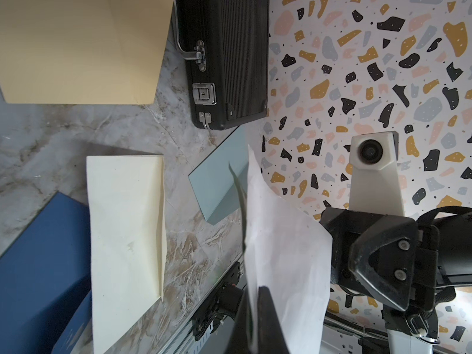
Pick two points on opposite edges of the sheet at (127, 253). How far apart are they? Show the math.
Real span ≈ 22.0 cm
Opposite edges: (124, 156), (130, 327)
Apparent span = sqrt((130 - 124)^2 + (327 - 156)^2) = 171 px
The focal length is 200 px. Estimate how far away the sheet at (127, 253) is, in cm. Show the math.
Depth = focal length * real span / apparent span = 200 * 22.0 / 171 = 25.7 cm
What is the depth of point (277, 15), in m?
0.57
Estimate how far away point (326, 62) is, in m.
0.56
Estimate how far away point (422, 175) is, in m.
0.56
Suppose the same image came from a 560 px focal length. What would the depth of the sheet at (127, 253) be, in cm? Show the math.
Depth = focal length * real span / apparent span = 560 * 22.0 / 171 = 72.0 cm
